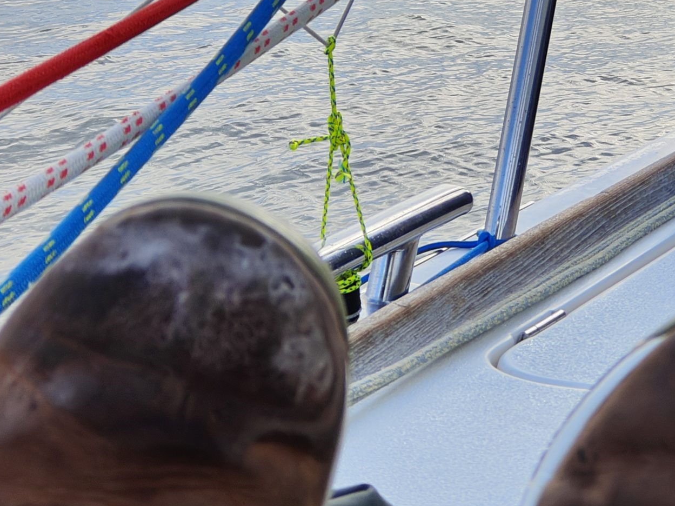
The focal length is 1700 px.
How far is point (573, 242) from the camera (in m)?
1.168
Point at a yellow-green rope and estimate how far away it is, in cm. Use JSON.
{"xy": [342, 173], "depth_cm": 109.8}
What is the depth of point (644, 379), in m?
0.727
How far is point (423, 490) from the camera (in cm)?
92.2
